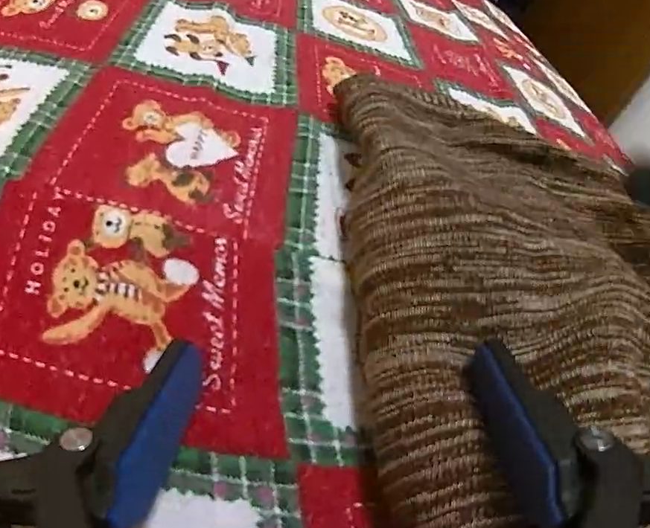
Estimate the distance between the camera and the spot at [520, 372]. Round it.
around 10 centimeters
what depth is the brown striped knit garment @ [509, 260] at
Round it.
around 14 centimeters
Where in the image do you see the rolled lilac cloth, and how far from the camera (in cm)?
rolled lilac cloth not found
